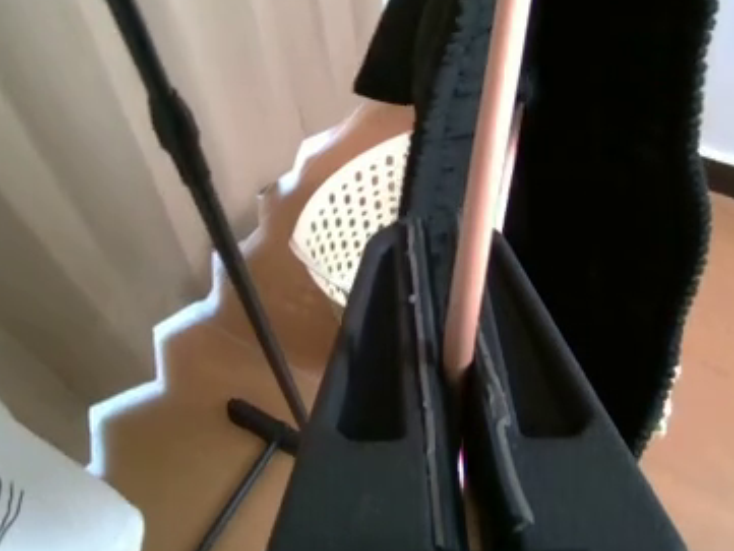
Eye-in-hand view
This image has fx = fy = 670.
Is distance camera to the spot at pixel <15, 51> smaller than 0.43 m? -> no
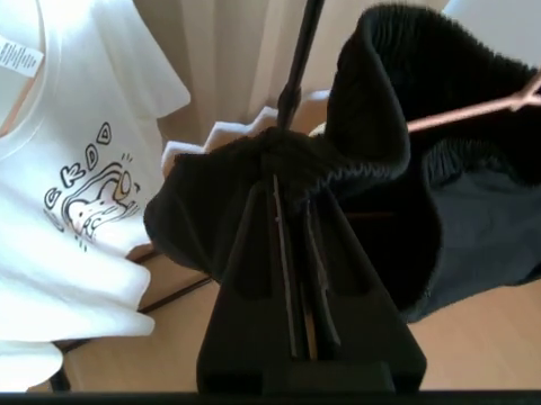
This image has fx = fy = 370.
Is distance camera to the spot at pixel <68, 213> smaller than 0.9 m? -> yes
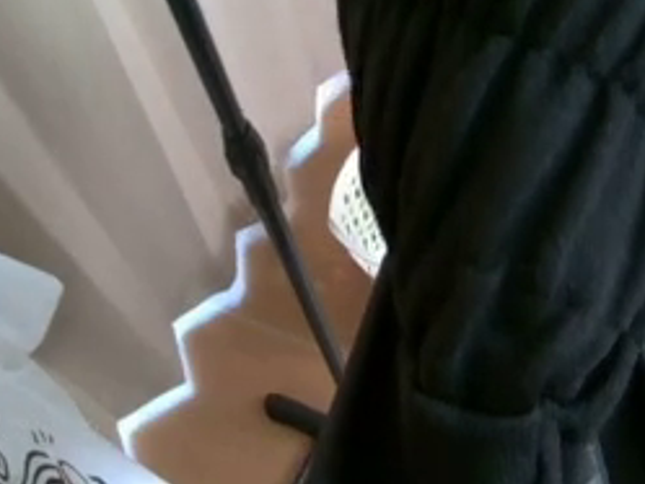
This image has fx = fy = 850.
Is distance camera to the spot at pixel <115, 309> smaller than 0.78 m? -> no
